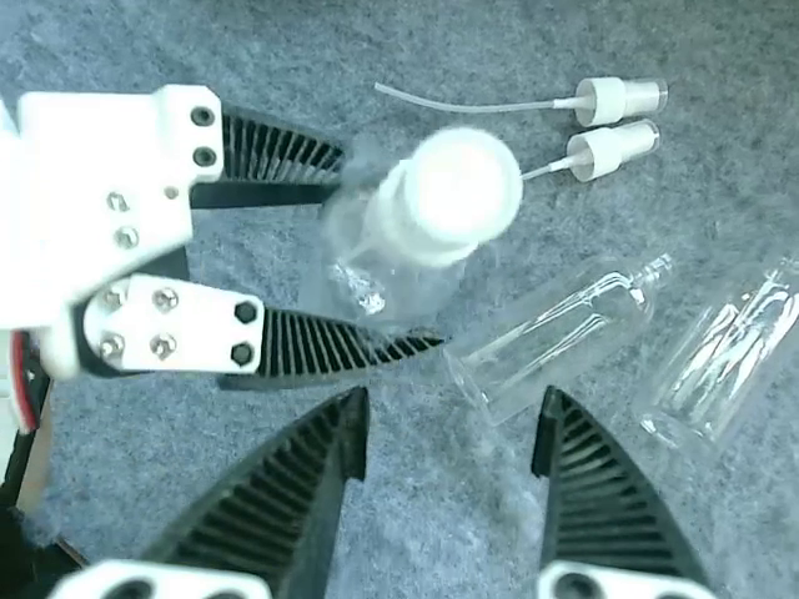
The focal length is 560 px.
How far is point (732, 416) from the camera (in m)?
0.271
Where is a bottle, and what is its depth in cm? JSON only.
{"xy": [556, 331], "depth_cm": 27.1}
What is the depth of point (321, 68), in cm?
28.3
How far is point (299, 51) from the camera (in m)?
0.284
